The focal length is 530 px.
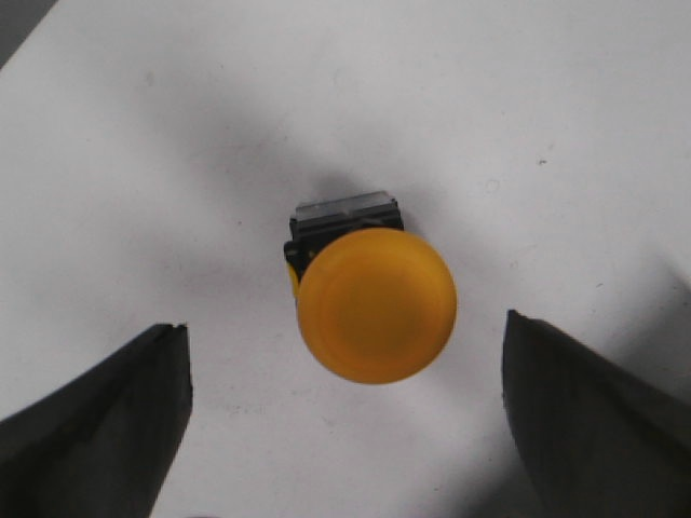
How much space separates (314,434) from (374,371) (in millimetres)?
101

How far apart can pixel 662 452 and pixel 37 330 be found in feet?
0.643

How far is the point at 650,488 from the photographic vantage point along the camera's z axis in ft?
0.228

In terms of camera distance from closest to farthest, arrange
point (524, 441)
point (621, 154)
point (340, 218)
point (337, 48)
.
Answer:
1. point (524, 441)
2. point (340, 218)
3. point (337, 48)
4. point (621, 154)

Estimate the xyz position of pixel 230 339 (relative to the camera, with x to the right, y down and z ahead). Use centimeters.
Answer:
(-4.4, 4.0, 20.1)

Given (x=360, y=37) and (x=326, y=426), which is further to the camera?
(x=326, y=426)

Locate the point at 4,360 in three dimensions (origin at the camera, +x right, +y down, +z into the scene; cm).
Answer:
(-12.4, 4.6, 19.3)

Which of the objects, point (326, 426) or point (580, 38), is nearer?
point (580, 38)

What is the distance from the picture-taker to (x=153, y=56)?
0.177m

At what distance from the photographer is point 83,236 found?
187mm

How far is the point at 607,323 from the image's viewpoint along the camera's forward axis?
218 millimetres

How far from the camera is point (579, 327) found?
21.7 cm

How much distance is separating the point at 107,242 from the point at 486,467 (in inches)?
6.99

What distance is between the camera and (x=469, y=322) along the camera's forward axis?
0.211 metres

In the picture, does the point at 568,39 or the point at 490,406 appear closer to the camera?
the point at 568,39

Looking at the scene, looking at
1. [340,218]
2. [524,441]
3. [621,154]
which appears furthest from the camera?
[621,154]

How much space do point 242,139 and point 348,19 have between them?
55 mm

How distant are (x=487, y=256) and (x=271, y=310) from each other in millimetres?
86

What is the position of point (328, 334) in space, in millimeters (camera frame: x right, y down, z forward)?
(-4, 23, 124)

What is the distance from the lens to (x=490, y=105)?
19.3cm

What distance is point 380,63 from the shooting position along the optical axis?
0.185 meters

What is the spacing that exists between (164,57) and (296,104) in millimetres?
46

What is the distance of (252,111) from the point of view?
0.603 ft
